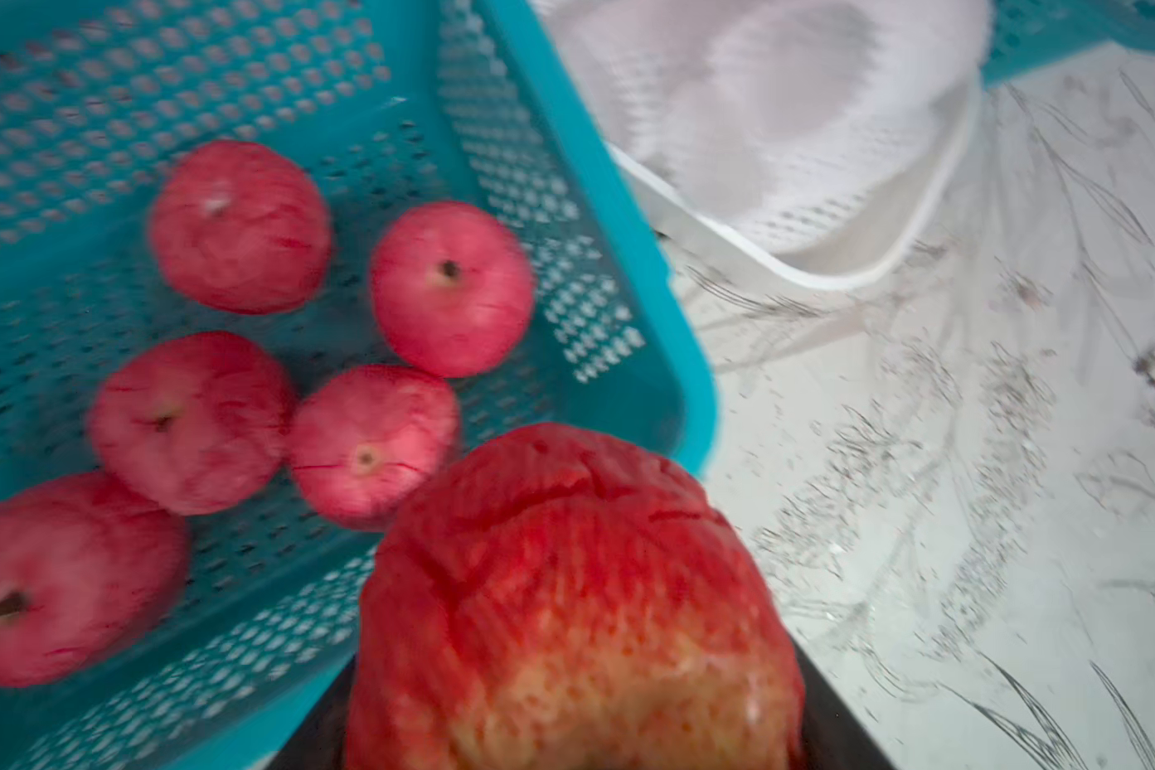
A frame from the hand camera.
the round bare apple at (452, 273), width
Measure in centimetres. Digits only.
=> 6
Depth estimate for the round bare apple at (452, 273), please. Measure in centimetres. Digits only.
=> 22
